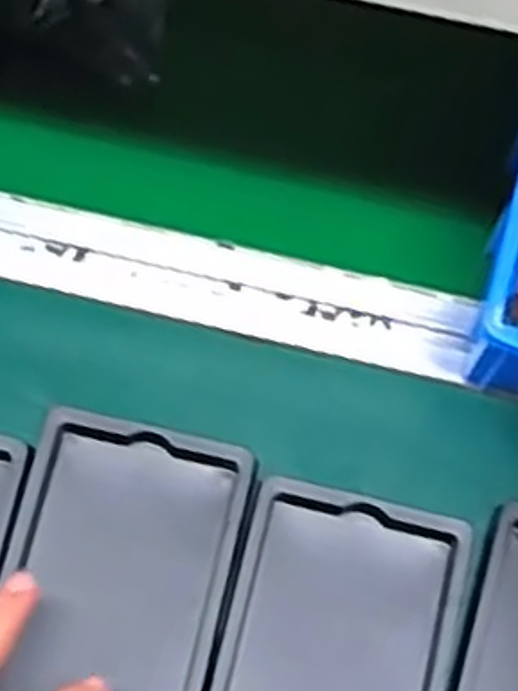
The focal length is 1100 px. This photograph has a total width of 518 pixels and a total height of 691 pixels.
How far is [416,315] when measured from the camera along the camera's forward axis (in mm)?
527

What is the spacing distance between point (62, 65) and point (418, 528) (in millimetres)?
281

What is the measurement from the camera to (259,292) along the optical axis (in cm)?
52.5

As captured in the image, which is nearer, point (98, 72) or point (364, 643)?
point (364, 643)

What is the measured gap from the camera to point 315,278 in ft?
1.732

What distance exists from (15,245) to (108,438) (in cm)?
11.6

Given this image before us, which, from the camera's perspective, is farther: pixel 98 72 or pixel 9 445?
pixel 98 72

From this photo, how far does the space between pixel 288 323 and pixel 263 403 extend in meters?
0.041

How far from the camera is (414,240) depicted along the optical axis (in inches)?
23.78

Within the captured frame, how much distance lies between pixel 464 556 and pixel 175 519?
0.408ft

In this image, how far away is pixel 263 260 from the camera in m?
0.529

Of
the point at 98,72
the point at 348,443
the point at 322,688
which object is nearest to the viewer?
the point at 322,688

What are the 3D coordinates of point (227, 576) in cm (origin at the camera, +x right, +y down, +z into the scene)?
(-1.3, 9.6, 44.9)

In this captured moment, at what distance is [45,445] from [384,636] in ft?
0.542

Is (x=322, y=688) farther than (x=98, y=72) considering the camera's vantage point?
No

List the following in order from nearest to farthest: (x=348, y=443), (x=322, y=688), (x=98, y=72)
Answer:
(x=322, y=688), (x=348, y=443), (x=98, y=72)

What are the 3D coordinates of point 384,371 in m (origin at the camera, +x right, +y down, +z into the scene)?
(0.058, 0.013, 0.525)

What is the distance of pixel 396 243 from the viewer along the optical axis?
60.6 centimetres

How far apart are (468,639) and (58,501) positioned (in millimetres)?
183

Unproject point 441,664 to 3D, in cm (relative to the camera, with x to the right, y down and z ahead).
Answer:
(7.6, 13.2, 44.8)

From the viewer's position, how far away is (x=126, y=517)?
47.2cm

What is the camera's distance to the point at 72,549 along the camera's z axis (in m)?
0.466

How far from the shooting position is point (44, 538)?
1.521ft
